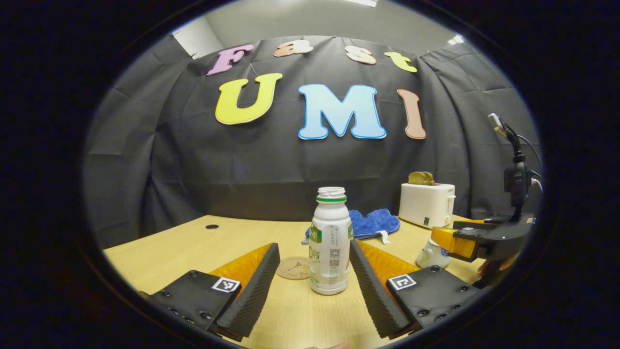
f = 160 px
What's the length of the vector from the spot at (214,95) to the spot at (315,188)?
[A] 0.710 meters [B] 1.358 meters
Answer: A
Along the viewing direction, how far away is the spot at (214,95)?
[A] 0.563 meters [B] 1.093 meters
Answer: A
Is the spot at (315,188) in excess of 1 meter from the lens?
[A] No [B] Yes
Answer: A
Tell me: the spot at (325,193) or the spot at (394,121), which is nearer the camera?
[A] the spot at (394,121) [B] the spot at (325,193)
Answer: B
